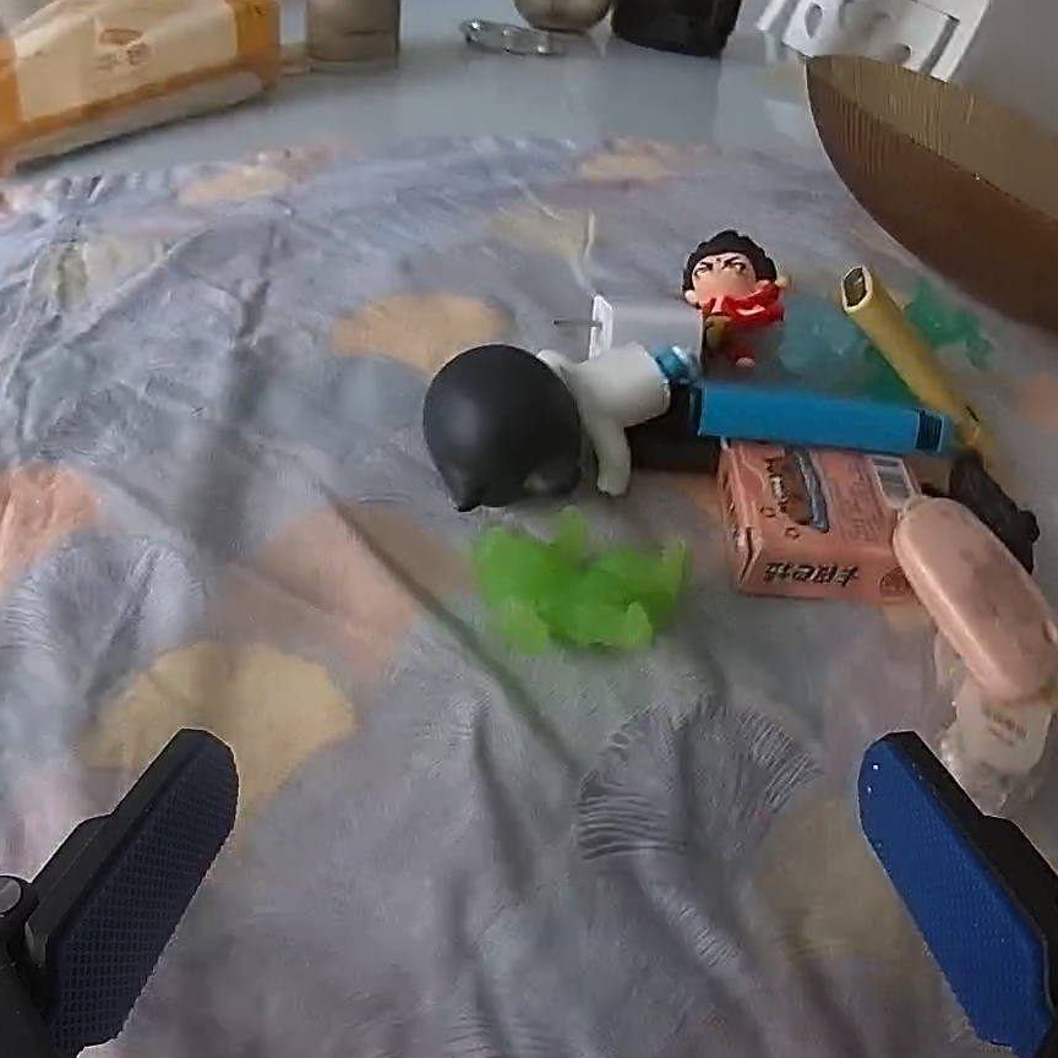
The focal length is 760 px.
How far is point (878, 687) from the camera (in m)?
0.167
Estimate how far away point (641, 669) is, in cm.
16.4
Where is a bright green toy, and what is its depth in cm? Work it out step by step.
Position in the image: (552, 594)
Edge pixels: (477, 583), (688, 578)
Apparent size = sqrt((688 - 477)^2 + (583 - 578)^2) = 211 px
Actual size: about 4.6 cm
Depth = focal length * actual size / apparent size = 760 * 4.6 / 211 = 16.6 cm
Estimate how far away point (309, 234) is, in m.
0.273
